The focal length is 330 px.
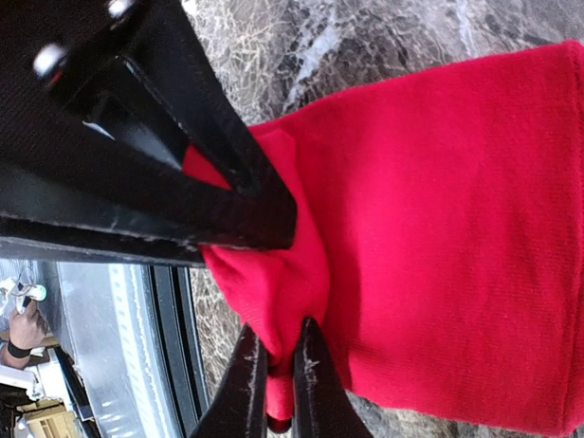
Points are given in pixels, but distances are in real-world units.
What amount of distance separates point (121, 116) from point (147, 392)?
20.8 cm

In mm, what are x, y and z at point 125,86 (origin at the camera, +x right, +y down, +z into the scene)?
(-41, -33, 69)

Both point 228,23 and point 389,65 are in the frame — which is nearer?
point 389,65

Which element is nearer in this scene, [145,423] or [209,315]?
[209,315]

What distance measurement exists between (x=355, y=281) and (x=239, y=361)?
3.4cm

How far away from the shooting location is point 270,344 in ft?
0.22

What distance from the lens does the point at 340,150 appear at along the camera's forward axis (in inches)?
3.09

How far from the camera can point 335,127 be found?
7.9cm

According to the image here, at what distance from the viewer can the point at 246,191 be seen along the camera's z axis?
0.07 m

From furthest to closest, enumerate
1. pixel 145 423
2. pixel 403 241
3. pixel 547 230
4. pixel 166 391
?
1. pixel 145 423
2. pixel 166 391
3. pixel 403 241
4. pixel 547 230

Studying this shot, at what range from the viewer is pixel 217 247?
2.74 inches

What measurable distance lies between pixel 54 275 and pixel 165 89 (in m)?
0.79

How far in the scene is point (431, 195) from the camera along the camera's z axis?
64 millimetres

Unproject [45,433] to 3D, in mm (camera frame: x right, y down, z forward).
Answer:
(-2509, 2220, 2152)

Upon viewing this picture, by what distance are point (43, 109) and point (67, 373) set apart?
0.88 meters

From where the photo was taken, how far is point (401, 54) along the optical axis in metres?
0.07

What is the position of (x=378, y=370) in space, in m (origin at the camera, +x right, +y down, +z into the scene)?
(0.022, 0.037, 0.072)

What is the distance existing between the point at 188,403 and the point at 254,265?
14.2cm

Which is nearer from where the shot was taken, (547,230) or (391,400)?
(547,230)

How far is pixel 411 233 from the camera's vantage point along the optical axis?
67mm

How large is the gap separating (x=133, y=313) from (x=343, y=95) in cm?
19.1

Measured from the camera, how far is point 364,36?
7.6 cm

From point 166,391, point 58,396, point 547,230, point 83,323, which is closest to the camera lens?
point 547,230
